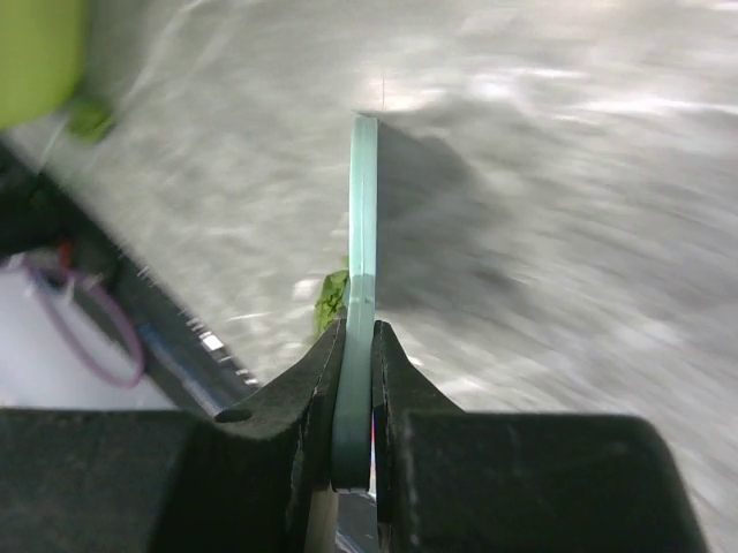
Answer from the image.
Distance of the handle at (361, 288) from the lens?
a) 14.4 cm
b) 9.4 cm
a
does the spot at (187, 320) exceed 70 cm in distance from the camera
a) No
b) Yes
a
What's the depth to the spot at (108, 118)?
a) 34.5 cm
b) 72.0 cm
a
